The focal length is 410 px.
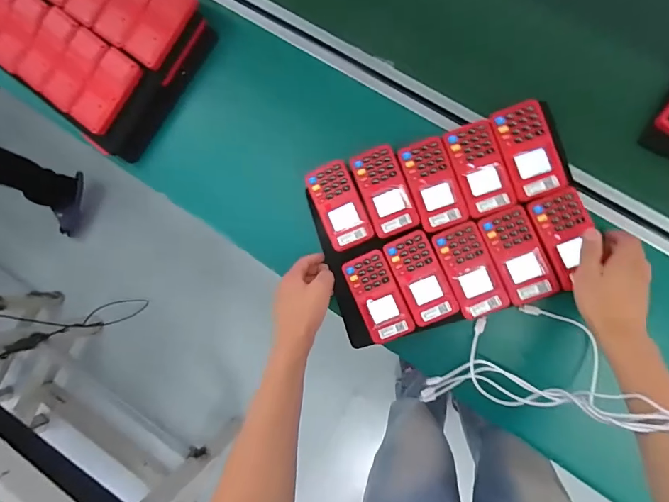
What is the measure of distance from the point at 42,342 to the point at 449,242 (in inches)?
49.51

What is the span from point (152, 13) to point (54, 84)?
0.181m

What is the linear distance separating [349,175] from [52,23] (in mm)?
484

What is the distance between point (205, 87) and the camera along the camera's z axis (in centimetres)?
63.8

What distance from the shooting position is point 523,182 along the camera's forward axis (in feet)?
1.711

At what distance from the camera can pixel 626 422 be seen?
38.5 cm

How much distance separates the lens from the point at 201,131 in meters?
0.663

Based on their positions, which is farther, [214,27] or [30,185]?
[30,185]

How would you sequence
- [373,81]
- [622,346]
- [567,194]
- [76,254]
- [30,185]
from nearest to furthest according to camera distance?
[622,346]
[567,194]
[373,81]
[30,185]
[76,254]

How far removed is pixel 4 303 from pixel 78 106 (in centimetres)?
107.7

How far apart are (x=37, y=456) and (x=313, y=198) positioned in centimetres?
69.8

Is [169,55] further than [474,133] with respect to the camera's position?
Yes

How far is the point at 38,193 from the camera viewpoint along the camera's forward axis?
1314mm

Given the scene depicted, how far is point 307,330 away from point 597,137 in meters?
0.448

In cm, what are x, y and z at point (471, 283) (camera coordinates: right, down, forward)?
(18.1, 4.3, 53.7)

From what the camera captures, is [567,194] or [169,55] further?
[169,55]

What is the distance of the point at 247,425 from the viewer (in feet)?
1.371

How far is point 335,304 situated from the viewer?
596 millimetres

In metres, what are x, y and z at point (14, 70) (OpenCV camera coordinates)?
(-0.480, -0.271, 0.608)

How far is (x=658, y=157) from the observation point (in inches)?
20.47

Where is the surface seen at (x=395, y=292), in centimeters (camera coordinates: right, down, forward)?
(8.4, 5.7, 55.6)

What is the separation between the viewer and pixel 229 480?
38.7 centimetres

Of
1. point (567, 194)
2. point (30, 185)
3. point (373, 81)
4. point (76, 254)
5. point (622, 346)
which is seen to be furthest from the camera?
point (76, 254)
